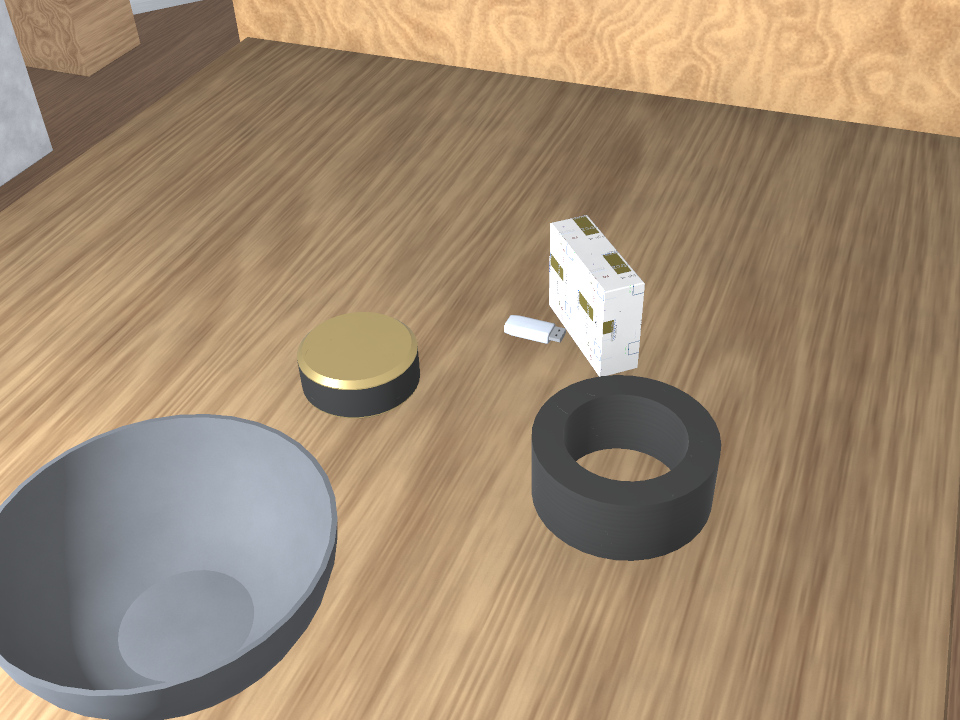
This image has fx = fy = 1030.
deeper object, the roll of tape vs the box ... box
the can physical width (millimeters) ... 82
breadth of the roll of tape (millimeters) ... 109
